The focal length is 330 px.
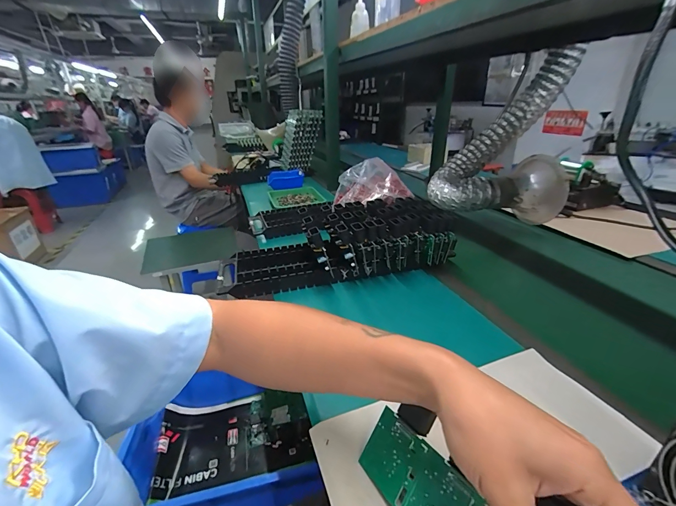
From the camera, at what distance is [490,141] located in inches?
32.95

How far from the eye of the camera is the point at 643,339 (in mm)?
466

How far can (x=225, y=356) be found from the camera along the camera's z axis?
320mm

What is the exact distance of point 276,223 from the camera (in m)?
0.840

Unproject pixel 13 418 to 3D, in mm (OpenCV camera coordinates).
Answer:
(-206, 105, 207)

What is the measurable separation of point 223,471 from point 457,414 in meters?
0.906

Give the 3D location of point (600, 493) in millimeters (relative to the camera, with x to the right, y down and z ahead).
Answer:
(143, 131, 177)

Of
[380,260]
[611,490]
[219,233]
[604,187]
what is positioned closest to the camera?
[611,490]

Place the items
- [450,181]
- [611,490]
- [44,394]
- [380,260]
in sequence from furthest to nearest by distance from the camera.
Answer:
[450,181] > [380,260] > [44,394] > [611,490]

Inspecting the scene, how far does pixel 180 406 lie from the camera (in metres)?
1.018

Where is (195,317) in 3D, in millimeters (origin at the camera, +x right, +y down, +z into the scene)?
(-131, 60, 300)

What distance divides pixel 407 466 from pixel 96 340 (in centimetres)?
26.7

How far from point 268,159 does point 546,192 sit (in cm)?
121.9

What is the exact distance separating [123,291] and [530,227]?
895 millimetres

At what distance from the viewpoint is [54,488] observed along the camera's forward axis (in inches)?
8.41

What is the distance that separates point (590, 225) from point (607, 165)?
1545mm

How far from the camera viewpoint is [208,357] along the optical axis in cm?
32.4

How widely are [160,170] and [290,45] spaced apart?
935 mm

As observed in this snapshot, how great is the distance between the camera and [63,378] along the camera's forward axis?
22.8cm

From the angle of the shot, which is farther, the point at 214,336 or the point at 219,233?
the point at 219,233

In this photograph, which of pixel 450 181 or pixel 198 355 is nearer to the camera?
pixel 198 355

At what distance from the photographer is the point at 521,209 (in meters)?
0.826

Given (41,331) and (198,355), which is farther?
(198,355)
